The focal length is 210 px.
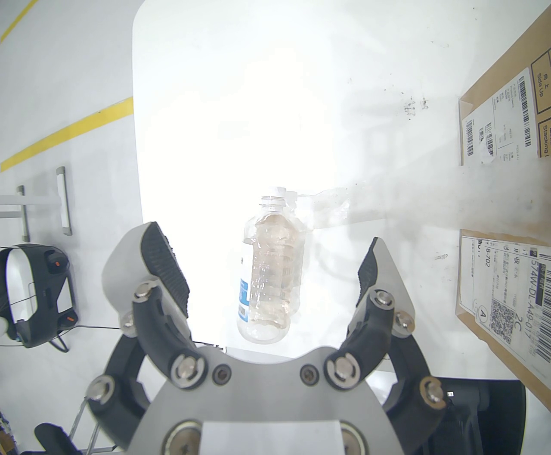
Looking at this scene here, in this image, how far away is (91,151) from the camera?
1260mm

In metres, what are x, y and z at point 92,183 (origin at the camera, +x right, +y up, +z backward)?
(-1.140, 0.303, -1.279)

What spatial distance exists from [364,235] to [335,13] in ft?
0.889

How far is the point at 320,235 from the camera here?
261 mm

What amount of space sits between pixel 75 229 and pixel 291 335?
1751 millimetres

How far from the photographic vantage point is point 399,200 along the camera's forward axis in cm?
22.9

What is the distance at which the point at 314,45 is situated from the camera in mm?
241

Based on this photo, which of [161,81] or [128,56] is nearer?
[161,81]

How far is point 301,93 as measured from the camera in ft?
0.825

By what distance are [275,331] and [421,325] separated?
173 millimetres

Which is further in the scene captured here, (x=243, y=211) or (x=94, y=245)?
(x=94, y=245)

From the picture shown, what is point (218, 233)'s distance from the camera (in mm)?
306

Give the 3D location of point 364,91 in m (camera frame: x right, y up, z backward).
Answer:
(0.111, 0.159, -0.230)

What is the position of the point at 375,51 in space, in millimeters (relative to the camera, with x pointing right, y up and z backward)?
(123, 205, -221)

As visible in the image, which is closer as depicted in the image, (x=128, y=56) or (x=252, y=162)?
(x=252, y=162)

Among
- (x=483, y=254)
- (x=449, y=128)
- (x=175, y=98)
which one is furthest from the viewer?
(x=175, y=98)

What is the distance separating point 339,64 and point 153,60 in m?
0.295

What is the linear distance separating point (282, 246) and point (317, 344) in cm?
14.2

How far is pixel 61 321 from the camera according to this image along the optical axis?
130.2 centimetres

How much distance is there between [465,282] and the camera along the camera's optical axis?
19.8 cm

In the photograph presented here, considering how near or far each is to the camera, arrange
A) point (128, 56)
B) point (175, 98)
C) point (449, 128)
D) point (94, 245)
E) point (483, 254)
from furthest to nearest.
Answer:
1. point (94, 245)
2. point (128, 56)
3. point (175, 98)
4. point (449, 128)
5. point (483, 254)

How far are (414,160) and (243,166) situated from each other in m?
0.206

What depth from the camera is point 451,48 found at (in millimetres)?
196
